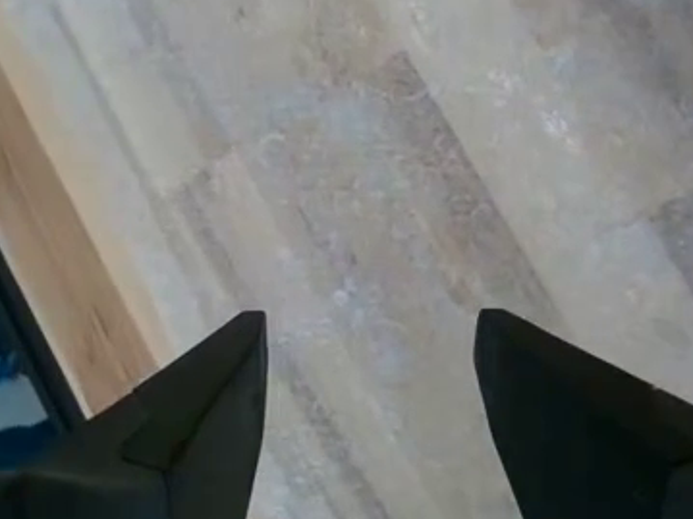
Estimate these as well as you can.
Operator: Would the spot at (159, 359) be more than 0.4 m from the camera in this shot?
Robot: no
